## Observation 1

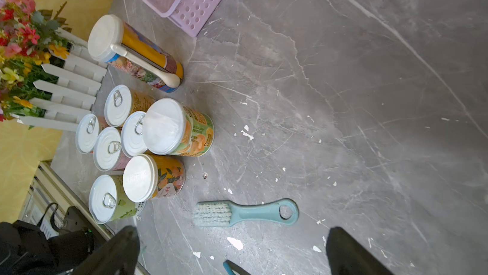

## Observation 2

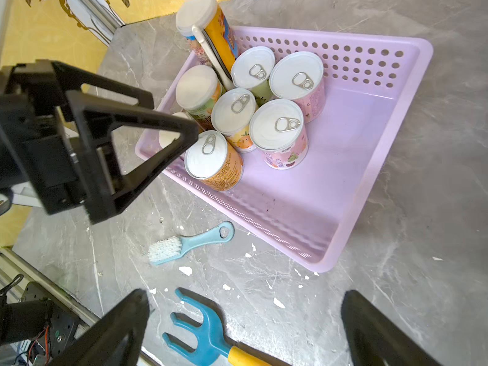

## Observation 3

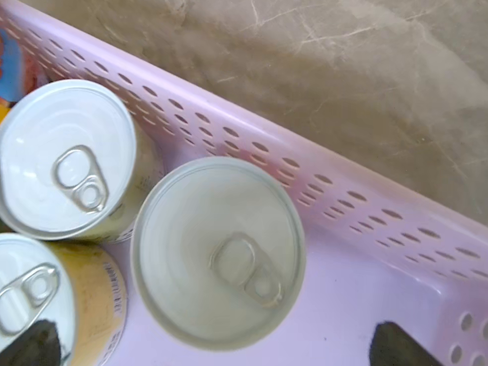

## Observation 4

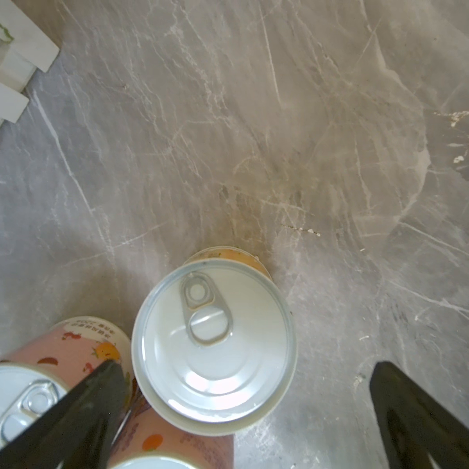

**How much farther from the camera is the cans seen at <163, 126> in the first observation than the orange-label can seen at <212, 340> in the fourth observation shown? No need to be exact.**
16 cm

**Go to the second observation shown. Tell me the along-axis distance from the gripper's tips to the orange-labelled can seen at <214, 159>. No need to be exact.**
~23 cm

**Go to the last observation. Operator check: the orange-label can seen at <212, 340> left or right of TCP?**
left

